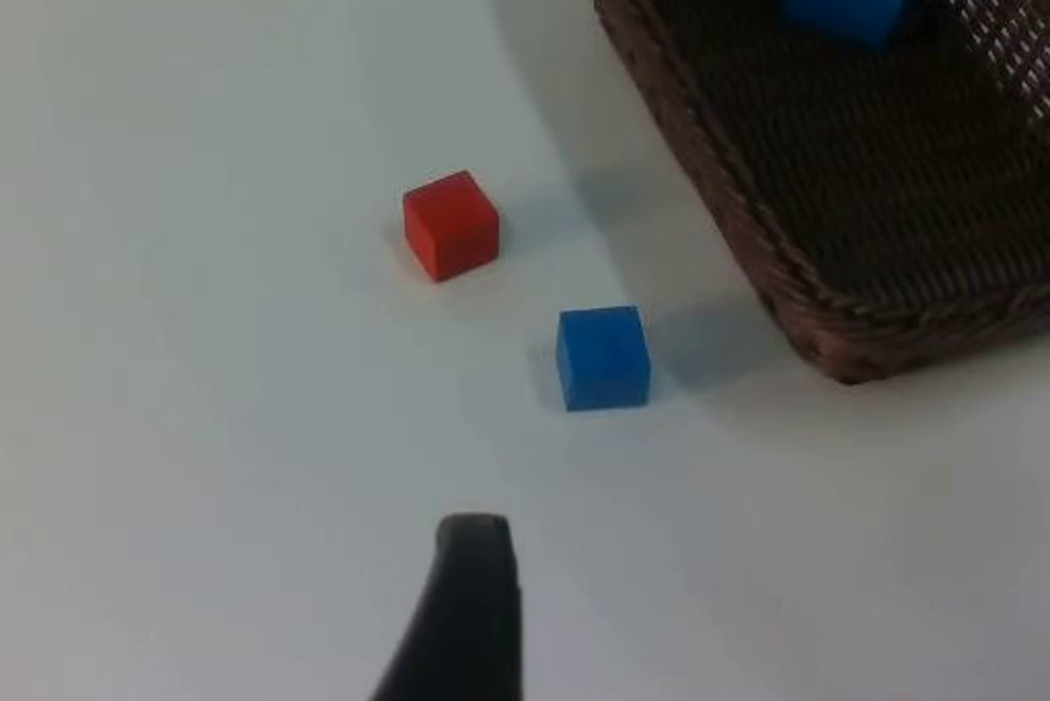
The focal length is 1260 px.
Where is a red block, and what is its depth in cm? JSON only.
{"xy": [448, 216], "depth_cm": 49.8}
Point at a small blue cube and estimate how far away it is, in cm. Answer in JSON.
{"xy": [605, 366], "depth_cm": 45.0}
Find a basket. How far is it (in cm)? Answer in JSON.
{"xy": [874, 181], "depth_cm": 52.4}
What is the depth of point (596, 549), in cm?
43.2
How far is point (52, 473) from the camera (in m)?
0.459
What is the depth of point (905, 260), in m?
0.496
